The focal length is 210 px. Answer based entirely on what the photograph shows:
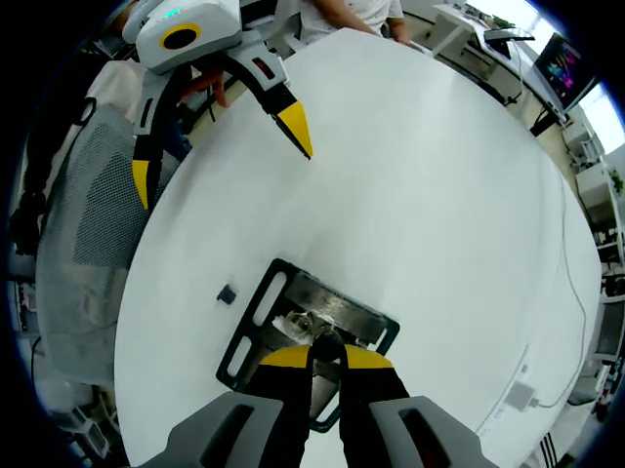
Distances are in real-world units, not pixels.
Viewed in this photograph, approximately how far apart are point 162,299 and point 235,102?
0.912ft

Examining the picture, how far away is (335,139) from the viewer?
0.212 meters

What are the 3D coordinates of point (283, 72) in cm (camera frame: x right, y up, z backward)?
(-3.0, 13.4, -11.4)

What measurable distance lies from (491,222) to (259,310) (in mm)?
292

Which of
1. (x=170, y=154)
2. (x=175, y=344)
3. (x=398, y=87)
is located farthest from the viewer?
(x=398, y=87)

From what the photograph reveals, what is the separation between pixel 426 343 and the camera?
181 millimetres

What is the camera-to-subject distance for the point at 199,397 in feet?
0.552

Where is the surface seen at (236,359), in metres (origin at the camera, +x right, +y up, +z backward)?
(-0.087, -0.114, -0.176)

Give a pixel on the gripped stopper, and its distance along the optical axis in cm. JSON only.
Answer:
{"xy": [324, 347], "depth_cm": 11.8}

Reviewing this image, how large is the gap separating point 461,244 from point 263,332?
0.218 meters

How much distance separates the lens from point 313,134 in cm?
21.3

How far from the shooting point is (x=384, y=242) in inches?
7.69

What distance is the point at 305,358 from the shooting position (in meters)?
0.087

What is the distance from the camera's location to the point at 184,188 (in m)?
0.203

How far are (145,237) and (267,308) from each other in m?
0.192

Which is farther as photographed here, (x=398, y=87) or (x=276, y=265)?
(x=398, y=87)

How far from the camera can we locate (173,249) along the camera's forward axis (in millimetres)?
193

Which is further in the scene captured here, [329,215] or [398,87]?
[398,87]
